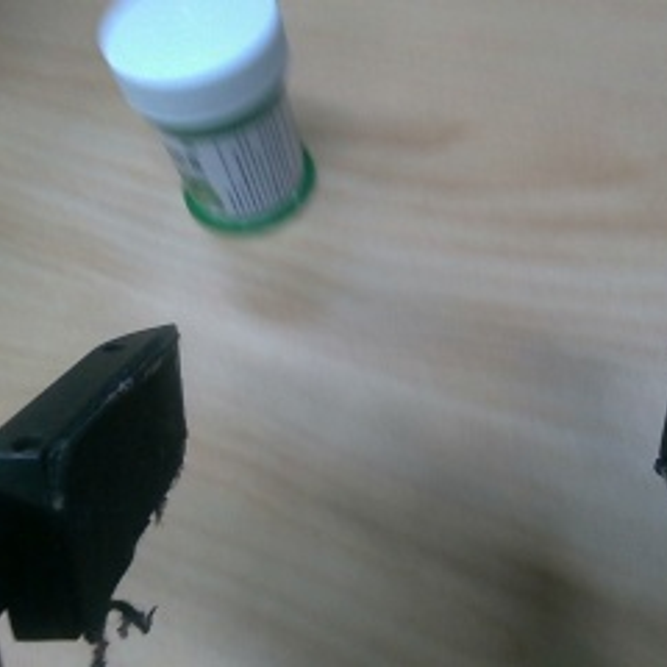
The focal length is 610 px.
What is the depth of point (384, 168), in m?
0.18
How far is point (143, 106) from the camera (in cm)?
13.5
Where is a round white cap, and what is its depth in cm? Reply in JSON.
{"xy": [193, 51], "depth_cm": 13.0}
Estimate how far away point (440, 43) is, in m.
0.20
